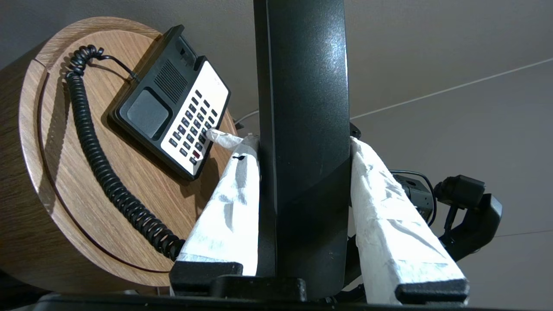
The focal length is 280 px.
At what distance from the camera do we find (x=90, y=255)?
0.308m

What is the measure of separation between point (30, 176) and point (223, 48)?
0.480 metres

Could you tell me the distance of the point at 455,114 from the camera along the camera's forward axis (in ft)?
3.254

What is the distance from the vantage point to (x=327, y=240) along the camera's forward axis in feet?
0.470

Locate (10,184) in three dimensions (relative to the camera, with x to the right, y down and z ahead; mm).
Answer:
(-272, 24, 283)

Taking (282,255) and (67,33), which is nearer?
(282,255)

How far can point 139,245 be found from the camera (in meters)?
0.370

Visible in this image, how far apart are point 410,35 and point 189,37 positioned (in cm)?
55.1

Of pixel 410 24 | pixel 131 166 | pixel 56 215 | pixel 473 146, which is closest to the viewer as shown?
pixel 56 215

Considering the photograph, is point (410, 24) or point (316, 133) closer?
point (316, 133)

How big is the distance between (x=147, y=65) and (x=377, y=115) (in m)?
0.913

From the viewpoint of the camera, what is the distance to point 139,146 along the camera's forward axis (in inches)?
15.88

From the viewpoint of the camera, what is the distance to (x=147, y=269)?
0.369 m

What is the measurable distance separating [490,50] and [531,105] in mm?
252

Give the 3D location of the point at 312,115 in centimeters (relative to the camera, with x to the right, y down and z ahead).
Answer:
(1.6, -2.2, 13.7)

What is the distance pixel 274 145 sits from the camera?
0.438ft

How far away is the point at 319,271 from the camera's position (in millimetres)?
144

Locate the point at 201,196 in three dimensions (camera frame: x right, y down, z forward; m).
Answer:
(-0.138, 0.066, 0.502)

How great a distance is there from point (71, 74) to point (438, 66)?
94.9cm

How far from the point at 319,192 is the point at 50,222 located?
0.297 m

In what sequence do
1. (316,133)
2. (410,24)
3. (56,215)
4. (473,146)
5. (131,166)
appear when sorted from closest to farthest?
(316,133)
(56,215)
(131,166)
(410,24)
(473,146)

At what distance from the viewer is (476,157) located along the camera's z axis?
929mm

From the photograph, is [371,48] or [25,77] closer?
[25,77]
